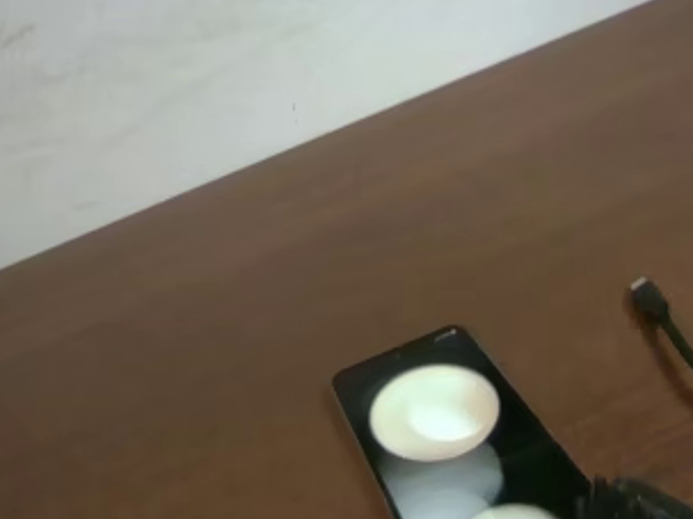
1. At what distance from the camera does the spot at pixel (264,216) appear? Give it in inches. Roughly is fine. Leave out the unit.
22
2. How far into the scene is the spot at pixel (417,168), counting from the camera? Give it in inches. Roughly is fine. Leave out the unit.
21
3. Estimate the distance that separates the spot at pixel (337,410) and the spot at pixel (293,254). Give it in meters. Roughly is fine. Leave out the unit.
0.15
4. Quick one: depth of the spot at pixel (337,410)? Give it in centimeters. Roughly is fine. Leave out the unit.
36
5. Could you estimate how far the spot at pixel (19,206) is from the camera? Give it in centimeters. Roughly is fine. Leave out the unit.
58
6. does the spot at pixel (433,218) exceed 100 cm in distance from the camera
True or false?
false
